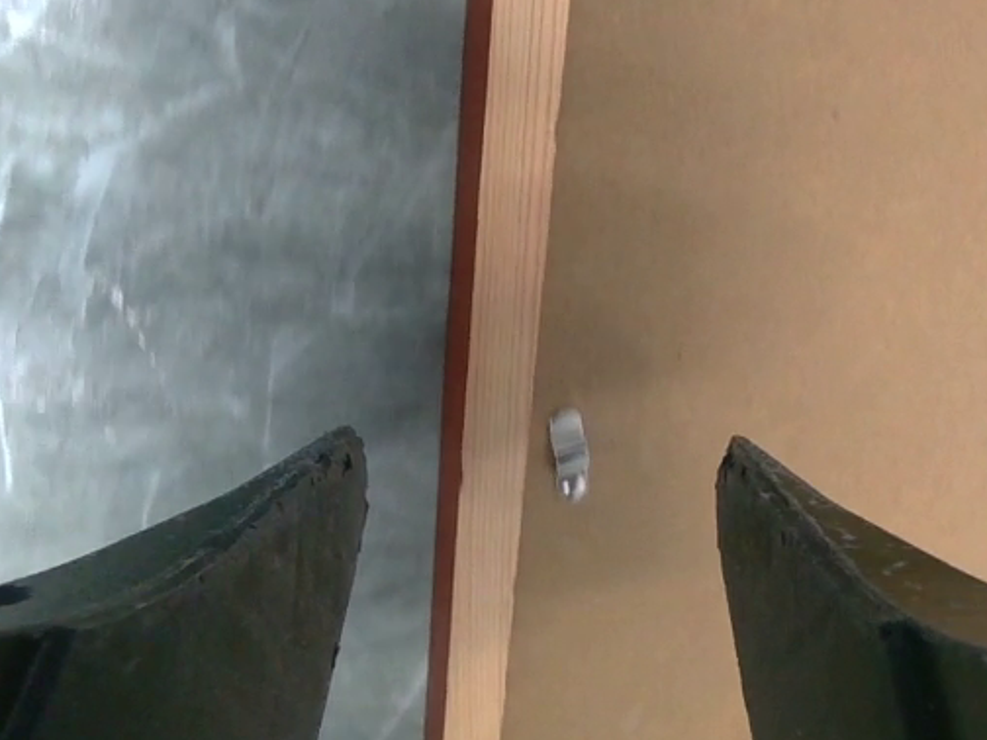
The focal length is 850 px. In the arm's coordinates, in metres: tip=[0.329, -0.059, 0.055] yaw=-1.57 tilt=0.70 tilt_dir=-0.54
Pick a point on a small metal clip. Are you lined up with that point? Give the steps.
Small metal clip: at (568, 447)
Going straight down, the gripper lands at: (488, 393)
Gap right in the image ≈ 0.019 m
Gap up in the image ≈ -0.017 m
Image right, in the arm's axes = (cos(yaw), sin(yaw)) = (cos(-1.57), sin(-1.57)) = (0.001, -1.000)
Image up, in the arm's axes = (-sin(yaw), cos(yaw)) = (1.000, 0.001)
Move = gap right × image right + gap up × image up = 0.019 × (0.001, -1.000) + (-0.017) × (1.000, 0.001) = (-0.017, -0.019) m
Target = tip + move = (0.329, -0.059) + (-0.017, -0.019) = (0.312, -0.078) m
Distance to move = √((-0.017)² + (-0.019)²) = 0.025 m
Lined up (within 0.02 m)? 0.025 ≥ 0.02, so no
